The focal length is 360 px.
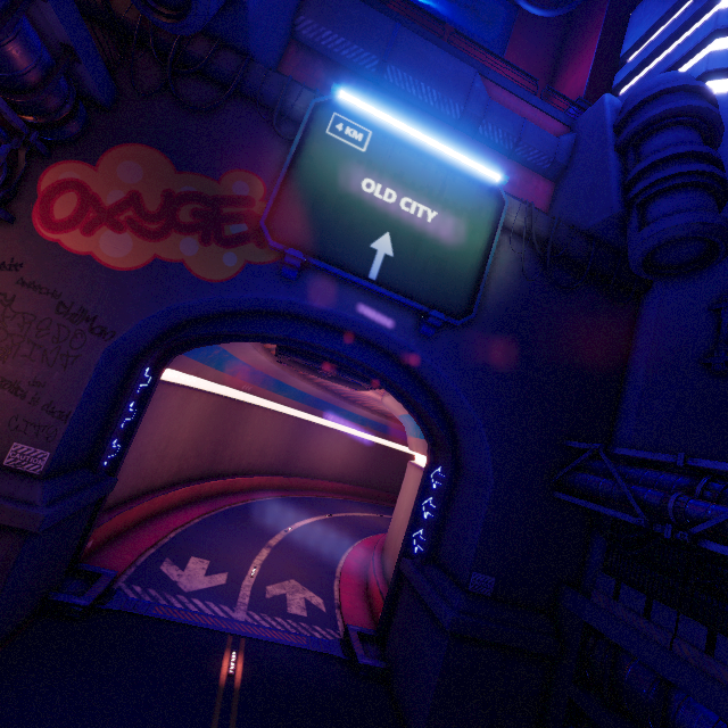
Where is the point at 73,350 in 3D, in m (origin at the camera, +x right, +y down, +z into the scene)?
(-8.22, -0.37, 10.29)

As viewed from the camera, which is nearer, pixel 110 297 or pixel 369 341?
pixel 110 297

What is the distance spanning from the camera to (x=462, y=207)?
515 inches

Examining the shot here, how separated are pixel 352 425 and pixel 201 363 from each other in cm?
2938

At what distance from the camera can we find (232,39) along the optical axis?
454 inches

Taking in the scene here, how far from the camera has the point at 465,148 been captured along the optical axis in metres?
16.5

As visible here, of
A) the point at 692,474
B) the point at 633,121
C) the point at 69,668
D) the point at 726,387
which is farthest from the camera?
the point at 633,121

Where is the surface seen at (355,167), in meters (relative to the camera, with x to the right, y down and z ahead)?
(-0.29, -6.59, 12.22)

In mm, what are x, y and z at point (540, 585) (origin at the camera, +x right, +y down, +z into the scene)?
(6378, 7978, 13125)

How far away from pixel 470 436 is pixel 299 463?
3087cm

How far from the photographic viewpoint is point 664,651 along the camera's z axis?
384 inches

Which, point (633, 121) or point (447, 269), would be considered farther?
point (633, 121)

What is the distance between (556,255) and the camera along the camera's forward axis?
14.1m

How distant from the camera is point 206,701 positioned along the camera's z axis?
34.3ft

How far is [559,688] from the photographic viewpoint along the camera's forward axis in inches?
472

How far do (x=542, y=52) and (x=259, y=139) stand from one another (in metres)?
30.2

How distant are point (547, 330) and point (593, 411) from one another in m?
3.70

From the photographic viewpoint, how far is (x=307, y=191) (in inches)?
462

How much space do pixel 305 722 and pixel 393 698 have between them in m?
3.87

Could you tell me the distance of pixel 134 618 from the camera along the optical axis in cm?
1277

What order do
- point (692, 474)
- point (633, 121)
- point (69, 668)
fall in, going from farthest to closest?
point (633, 121), point (692, 474), point (69, 668)

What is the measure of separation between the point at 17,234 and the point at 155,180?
13.1 feet

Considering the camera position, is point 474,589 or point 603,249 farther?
point 603,249
